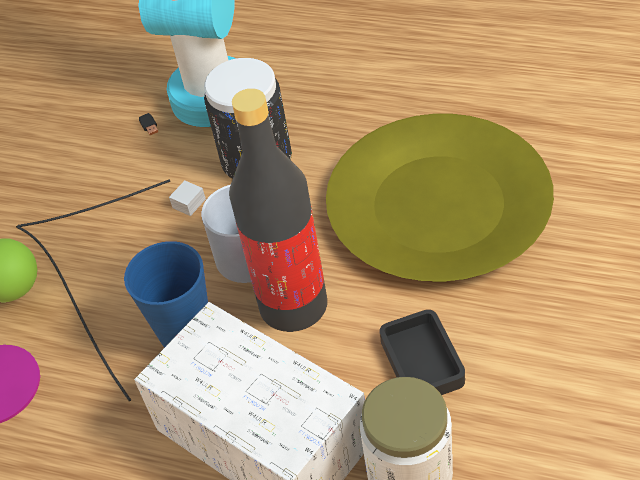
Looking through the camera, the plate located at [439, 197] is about 1.21 m away.
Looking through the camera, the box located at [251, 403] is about 0.95 m away.
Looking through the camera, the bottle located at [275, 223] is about 0.98 m away.
